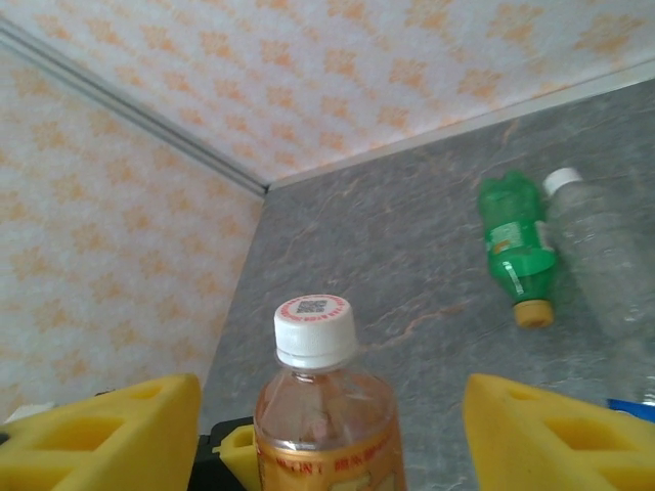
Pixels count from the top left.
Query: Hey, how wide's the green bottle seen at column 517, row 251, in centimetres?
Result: 5 cm
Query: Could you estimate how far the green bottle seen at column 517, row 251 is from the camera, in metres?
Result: 0.37 m
